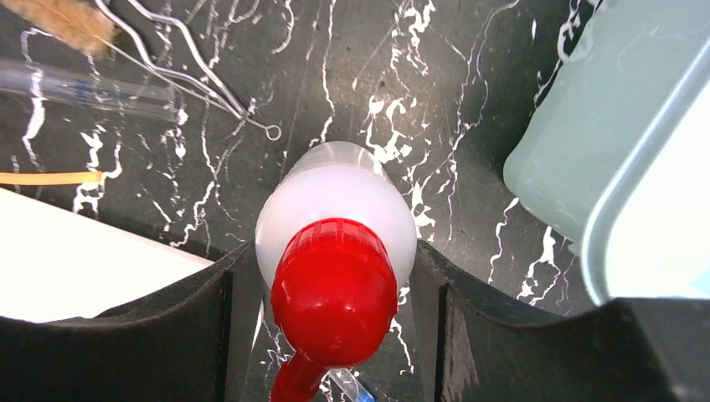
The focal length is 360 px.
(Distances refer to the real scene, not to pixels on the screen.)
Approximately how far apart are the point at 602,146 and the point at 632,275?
0.053 meters

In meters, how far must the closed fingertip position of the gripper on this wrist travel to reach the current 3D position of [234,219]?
0.125

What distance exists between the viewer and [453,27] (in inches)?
8.75

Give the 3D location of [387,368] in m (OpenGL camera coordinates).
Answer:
(0.024, -0.126, -0.279)

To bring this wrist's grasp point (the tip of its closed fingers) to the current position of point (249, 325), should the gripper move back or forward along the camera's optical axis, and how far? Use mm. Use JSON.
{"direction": "back", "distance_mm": 22}

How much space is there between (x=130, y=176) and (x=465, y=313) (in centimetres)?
24.3

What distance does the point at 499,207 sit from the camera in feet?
0.819

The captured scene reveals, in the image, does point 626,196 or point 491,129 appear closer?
point 626,196

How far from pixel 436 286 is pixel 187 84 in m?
0.205

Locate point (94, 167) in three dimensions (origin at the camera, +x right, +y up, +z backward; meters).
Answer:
(-0.174, 0.025, -0.239)

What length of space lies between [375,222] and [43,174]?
246 mm

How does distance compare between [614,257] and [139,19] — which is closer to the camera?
[614,257]

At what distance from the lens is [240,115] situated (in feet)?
0.735

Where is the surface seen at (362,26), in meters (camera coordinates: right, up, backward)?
(0.004, 0.109, -0.222)

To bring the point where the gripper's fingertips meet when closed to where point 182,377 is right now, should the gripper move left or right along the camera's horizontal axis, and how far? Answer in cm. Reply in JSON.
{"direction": "left", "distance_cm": 2.9}

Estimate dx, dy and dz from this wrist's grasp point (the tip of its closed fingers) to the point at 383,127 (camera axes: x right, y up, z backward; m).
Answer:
(0.026, 0.068, -0.087)

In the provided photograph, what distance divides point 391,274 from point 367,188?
1.32 inches

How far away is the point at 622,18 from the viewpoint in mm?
177

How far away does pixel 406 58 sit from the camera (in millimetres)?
226

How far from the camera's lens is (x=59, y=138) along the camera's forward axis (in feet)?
0.769

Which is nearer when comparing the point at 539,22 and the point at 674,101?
the point at 674,101

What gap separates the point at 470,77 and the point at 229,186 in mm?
172

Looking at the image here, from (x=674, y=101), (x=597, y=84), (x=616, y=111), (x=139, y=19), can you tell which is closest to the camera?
(x=674, y=101)

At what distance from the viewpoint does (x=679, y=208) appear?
100 millimetres

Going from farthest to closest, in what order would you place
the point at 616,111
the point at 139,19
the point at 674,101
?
the point at 139,19, the point at 616,111, the point at 674,101

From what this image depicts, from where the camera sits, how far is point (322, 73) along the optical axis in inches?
8.97

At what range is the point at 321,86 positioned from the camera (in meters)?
0.230
